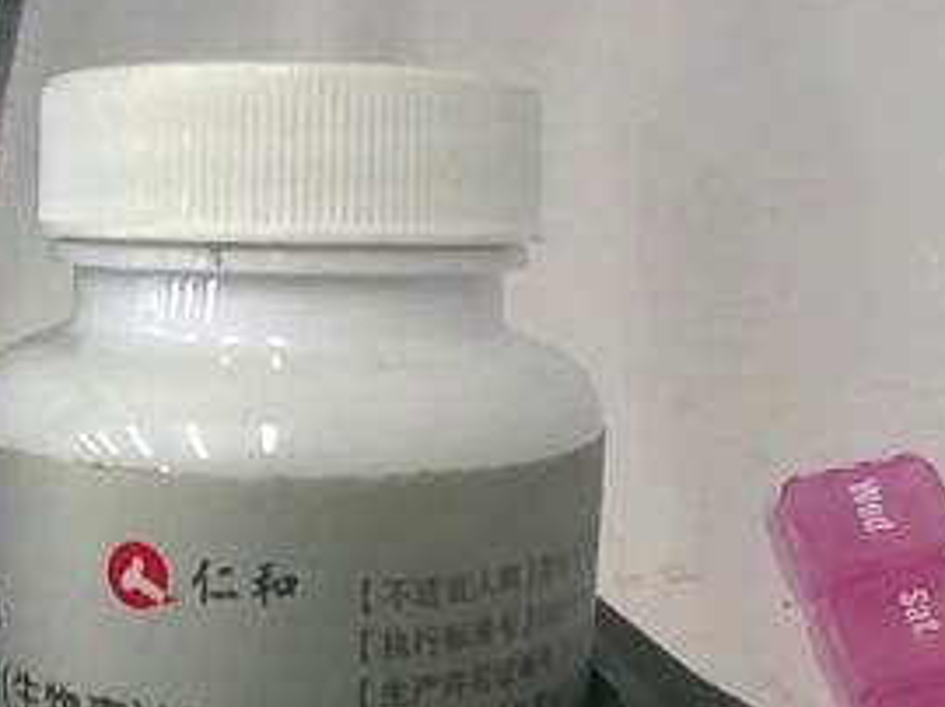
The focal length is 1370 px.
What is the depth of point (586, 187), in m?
0.419
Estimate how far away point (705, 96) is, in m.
0.435
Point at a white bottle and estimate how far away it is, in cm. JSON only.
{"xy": [288, 491], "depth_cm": 8.8}
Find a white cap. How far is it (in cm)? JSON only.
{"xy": [173, 152], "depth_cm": 9.1}
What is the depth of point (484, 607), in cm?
9.4
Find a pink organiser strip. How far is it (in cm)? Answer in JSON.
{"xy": [911, 624], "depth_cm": 31.7}
